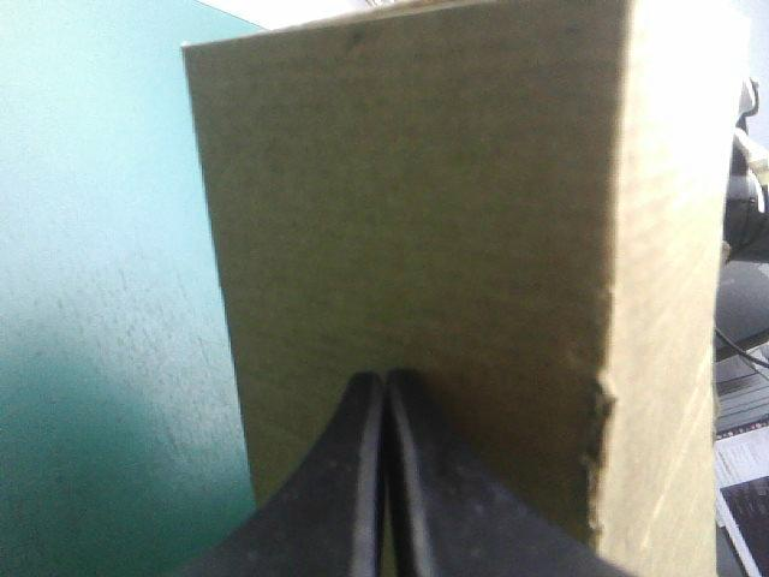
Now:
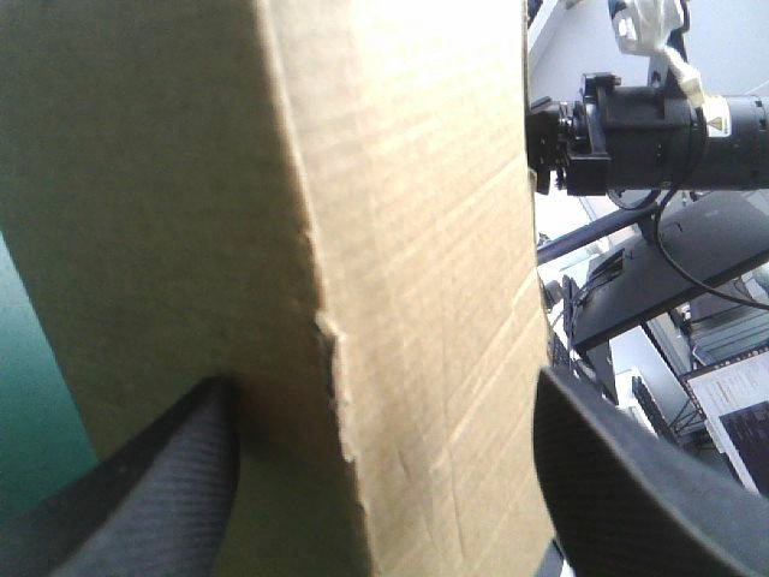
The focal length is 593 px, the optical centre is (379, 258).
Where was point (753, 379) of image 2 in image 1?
[756, 452]
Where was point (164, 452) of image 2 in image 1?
on the gripper
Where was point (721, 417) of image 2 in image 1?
[722, 489]
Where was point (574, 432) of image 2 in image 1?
on the gripper
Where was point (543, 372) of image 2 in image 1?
moved
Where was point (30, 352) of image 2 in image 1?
[106, 367]
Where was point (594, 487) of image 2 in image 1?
on the gripper
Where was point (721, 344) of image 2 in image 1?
[724, 414]
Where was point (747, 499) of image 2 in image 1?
on the gripper
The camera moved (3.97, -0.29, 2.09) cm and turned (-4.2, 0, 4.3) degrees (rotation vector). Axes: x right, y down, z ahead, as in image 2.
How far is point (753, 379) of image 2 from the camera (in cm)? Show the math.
Match in image 1: (756, 452)
Lens distortion: small
Without the rotation = (756, 452) rotated by (4.2, 0, -4.3) degrees = (760, 377)
Shift in x = 760 − 753 = 7 px, too small to triangulate
Depth by eye ≈ 206.7 cm
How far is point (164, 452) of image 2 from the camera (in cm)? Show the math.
Match in image 1: it moves with the camera, so can't triangulate
Depth by eye ≈ 8.7 cm
